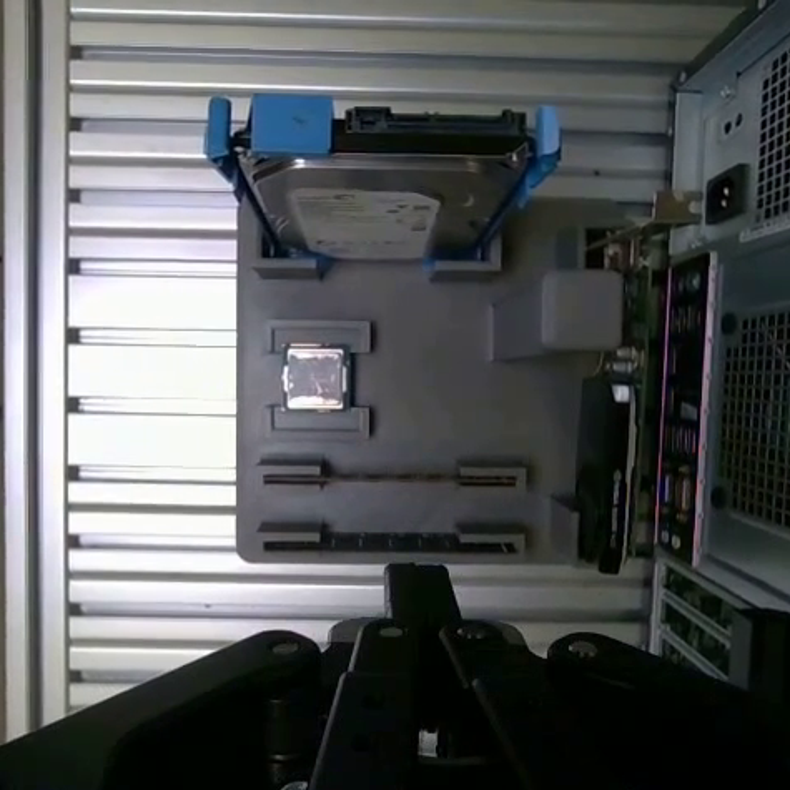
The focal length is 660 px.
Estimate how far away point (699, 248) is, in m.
0.331
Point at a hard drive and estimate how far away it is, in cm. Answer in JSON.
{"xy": [375, 183], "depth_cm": 23.6}
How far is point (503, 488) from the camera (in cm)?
35.3
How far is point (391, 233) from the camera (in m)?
0.301
